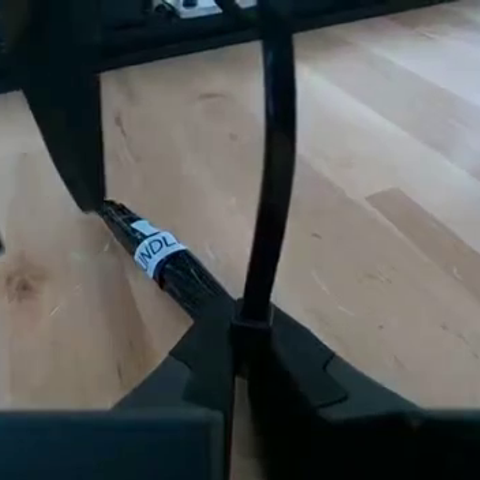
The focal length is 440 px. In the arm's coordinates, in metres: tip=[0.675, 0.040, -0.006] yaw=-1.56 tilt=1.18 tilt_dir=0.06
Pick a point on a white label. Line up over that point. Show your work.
White label: at (157, 255)
Going straight down, the gripper lands at: (243, 345)
Offset right in the image: about -0.024 m
Offset up in the image: about 0.027 m
Image right, in the arm's axes = (cos(yaw), sin(yaw)) = (cos(-1.56), sin(-1.56)) = (0.011, -1.000)
Image up, in the arm's axes = (-sin(yaw), cos(yaw)) = (1.000, 0.011)
Move = offset right * image right + offset up * image up = -0.024 * (0.011, -1.000) + 0.027 * (1.000, 0.011) = (0.027, 0.024) m
Goal = tip + move = (0.675, 0.040) + (0.027, 0.024) = (0.702, 0.064) m
Length of the move = sqrt(0.027^2 + 0.024^2) = 0.036 m
Lined up already (within 0.02 m)? 0.036 >= 0.02, so no
